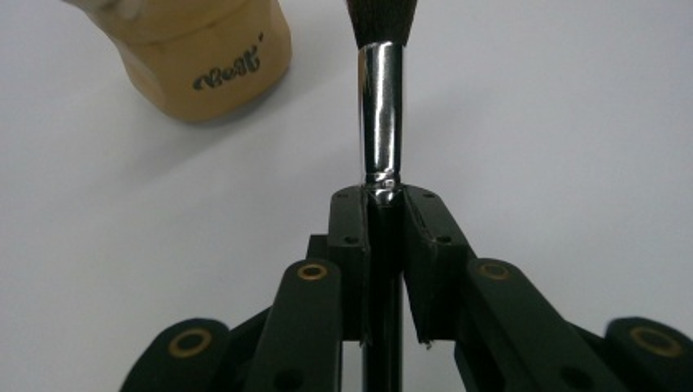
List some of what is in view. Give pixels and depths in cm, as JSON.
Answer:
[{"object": "makeup brush", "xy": [380, 98], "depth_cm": 8.5}]

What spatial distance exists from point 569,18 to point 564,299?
0.159m

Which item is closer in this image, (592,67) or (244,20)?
(244,20)

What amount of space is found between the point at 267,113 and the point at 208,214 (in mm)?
62

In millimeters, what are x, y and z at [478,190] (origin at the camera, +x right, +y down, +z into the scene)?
(65, -2, 173)

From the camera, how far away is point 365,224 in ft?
0.260

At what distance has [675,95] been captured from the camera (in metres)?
0.185

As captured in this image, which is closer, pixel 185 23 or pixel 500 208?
pixel 185 23

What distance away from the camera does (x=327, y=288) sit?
0.064 m

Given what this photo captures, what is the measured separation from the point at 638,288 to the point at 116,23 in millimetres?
236

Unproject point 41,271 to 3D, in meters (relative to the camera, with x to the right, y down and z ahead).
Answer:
(-0.145, 0.037, 0.168)

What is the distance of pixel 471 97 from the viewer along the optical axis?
7.44 inches

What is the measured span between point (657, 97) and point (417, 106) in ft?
0.415

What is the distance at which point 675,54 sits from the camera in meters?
0.193

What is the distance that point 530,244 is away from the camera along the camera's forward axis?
6.46 inches

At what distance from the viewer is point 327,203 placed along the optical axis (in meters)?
0.174

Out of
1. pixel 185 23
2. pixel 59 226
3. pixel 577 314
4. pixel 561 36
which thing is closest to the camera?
pixel 185 23

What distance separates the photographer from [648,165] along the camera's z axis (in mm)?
174
